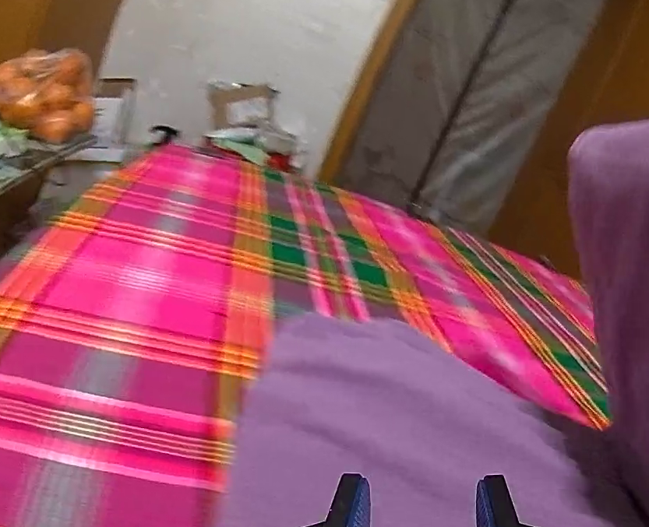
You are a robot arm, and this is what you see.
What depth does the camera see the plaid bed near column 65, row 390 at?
~0.19 metres
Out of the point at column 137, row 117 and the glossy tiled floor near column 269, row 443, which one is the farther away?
not in this picture
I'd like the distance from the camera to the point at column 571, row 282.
~0.77 metres
